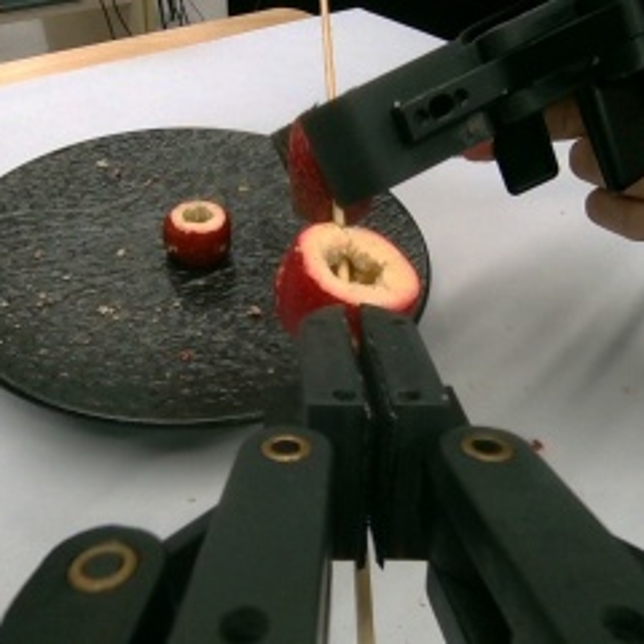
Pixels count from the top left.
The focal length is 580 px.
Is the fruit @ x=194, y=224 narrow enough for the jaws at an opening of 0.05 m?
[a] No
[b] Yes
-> [b]
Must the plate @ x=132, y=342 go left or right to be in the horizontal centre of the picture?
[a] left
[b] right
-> [b]
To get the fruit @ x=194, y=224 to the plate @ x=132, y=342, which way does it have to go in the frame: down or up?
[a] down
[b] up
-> [a]
